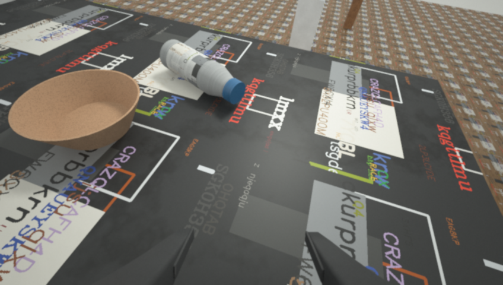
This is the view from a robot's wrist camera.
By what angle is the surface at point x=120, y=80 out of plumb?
27 degrees
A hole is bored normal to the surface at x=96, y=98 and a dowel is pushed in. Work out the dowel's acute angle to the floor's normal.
60 degrees
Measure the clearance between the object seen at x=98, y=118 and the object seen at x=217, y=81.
64 mm
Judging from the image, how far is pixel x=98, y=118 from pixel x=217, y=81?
145 mm
